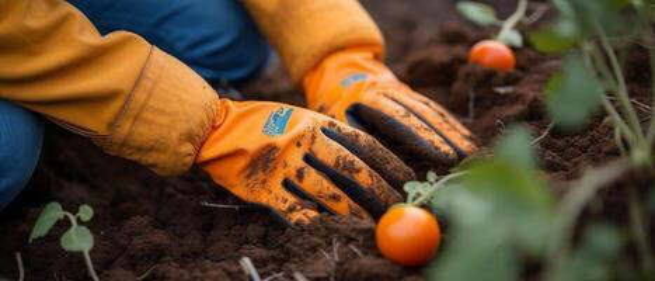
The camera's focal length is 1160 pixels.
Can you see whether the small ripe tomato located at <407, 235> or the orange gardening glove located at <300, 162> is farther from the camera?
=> the orange gardening glove
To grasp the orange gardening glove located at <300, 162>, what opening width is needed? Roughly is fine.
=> ~12 centimeters
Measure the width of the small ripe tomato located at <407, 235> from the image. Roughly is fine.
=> ~6 centimeters
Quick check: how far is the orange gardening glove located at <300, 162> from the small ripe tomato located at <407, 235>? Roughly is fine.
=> ~22 centimeters
